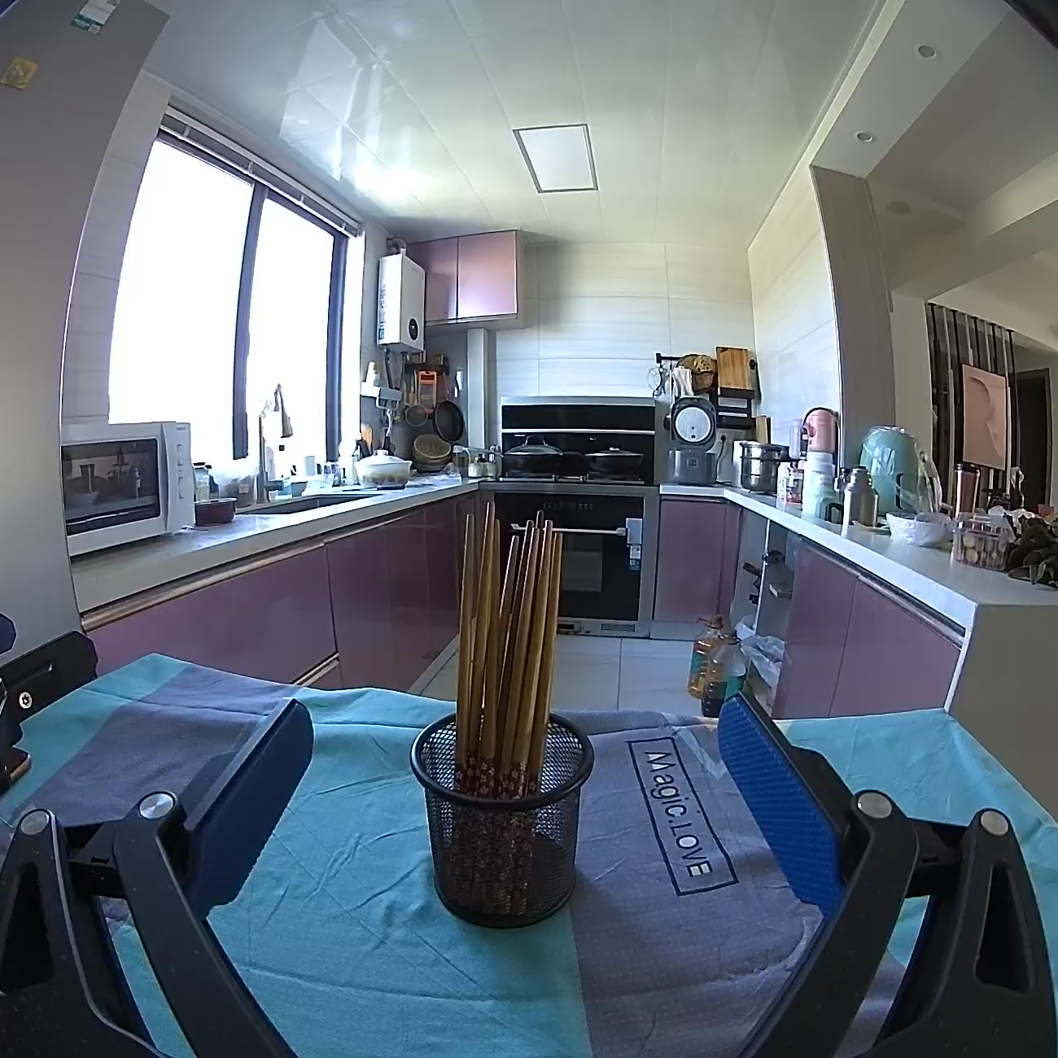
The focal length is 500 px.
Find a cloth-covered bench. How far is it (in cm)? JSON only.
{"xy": [363, 920], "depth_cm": 20.8}
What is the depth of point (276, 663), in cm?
100.6
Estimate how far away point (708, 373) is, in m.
2.586
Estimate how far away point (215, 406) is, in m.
1.600
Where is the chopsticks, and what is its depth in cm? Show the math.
Pixel: (509, 636)
Edges: (459, 648), (554, 654)
Span in the image = sqrt((554 - 459)^2 + (654 - 648)^2) = 95 px
Actual span ≈ 5.2 cm
Depth = focal length * actual span / span in the image = 500 * 5.2 / 95 = 27.4 cm
